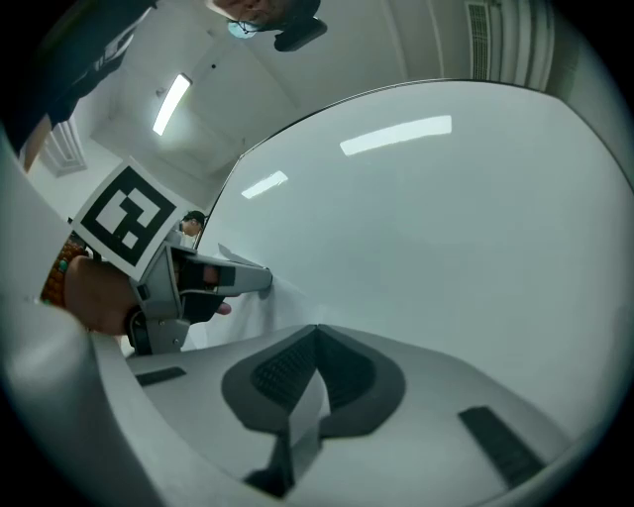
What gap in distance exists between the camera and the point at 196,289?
0.11m

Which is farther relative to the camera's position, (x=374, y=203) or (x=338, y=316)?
(x=374, y=203)

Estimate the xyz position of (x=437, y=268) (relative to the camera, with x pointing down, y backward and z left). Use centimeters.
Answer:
(1.4, -10.8, -10.4)

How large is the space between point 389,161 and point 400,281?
160 millimetres

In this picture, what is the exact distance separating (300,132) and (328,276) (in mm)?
427

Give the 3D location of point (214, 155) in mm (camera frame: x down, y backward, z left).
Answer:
(-1713, -2063, 1806)

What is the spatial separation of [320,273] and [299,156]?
27.1 cm

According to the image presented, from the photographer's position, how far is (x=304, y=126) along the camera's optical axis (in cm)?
36.7

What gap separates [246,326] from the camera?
189 millimetres

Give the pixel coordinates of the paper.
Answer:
(310,411)

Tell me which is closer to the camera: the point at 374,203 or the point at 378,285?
the point at 378,285

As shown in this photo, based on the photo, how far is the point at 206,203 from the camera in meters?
2.76

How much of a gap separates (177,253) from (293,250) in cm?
13.1

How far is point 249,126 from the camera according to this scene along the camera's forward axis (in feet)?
5.32

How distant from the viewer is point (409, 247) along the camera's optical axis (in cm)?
12.7

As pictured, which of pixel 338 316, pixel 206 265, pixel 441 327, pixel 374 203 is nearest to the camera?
pixel 441 327

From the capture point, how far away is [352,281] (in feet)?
0.47

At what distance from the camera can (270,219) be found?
252 mm
